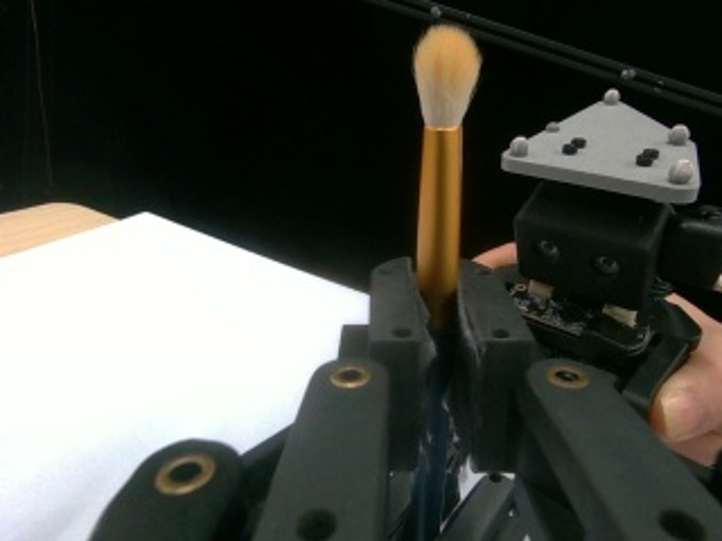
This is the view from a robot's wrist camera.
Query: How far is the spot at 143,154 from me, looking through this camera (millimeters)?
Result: The camera is 1313 mm from the spot at 143,154.
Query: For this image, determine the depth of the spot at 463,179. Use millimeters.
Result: It's about 1106 mm away.
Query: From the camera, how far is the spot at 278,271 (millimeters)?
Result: About 511 mm.
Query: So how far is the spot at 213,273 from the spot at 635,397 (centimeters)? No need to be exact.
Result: About 40 cm.
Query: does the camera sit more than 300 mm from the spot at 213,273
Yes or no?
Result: yes
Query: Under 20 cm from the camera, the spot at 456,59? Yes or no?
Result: yes
